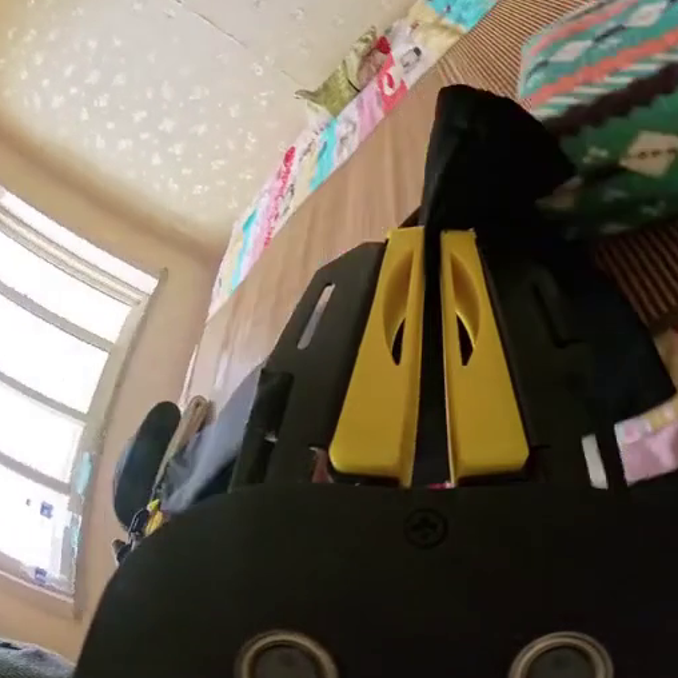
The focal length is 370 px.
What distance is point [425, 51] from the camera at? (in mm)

917 mm

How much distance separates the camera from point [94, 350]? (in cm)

224.2 cm

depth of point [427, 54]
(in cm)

89.7 cm

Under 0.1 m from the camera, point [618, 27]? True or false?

false

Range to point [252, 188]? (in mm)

2221 mm

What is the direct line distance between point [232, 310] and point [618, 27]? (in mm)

1520 mm

